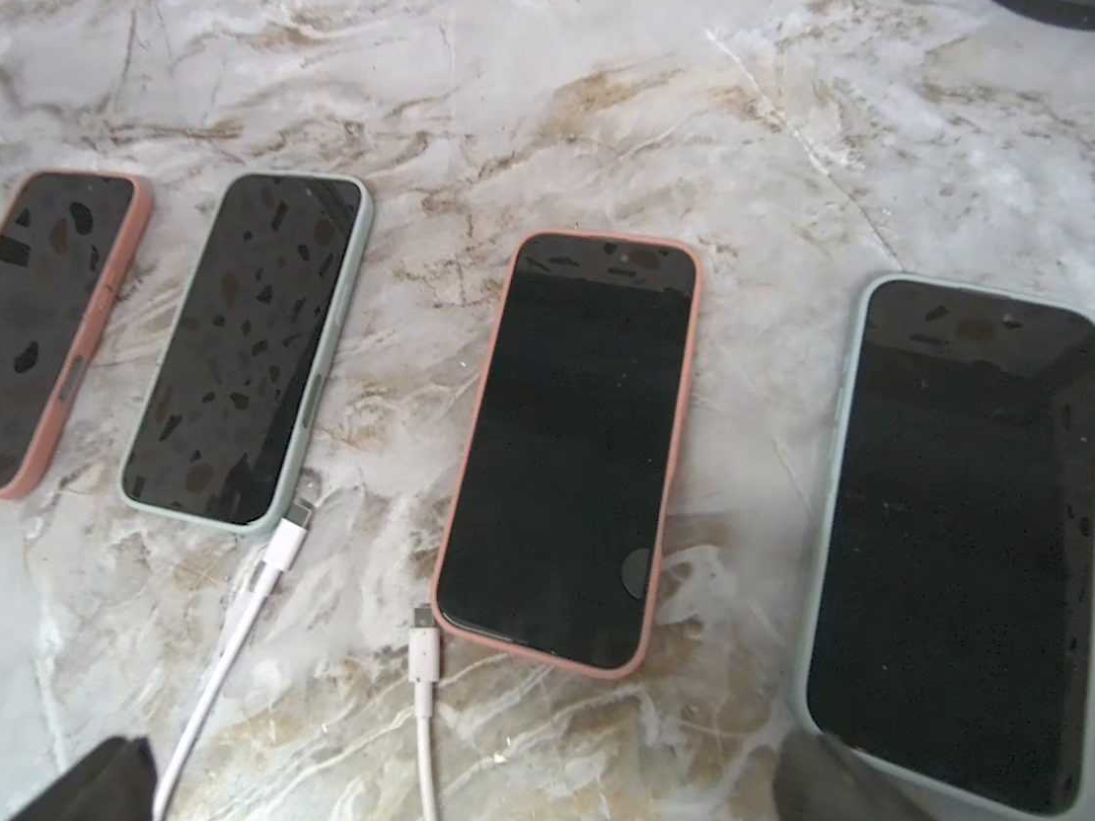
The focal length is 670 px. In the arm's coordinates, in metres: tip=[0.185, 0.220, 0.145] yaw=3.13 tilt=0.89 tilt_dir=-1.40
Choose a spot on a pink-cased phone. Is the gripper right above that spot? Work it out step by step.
Pink-cased phone: pixel (596, 672)
Spot straight below the gripper: (566, 728)
Gap right in the picture ≈ 0.011 m
Gap up in the picture ≈ 0.016 m
Picture right, in the arm's axes = (cos(yaw), sin(yaw)) = (cos(3.13), sin(3.13)) = (-1.000, 0.012)
Picture up, in the arm's axes = (-sin(yaw), cos(yaw)) = (-0.012, -1.000)
Move = gap right × picture right + gap up × picture up = 0.011 × (-1.000, 0.012) + 0.016 × (-0.012, -1.000) = (-0.011, -0.016) m
Target = tip + move = (0.185, 0.220) + (-0.011, -0.016) = (0.174, 0.204) m
Distance to move = √((-0.011)² + (-0.016)²) = 0.019 m
Lined up (within 0.02 m)? 0.019 < 0.02, so yes
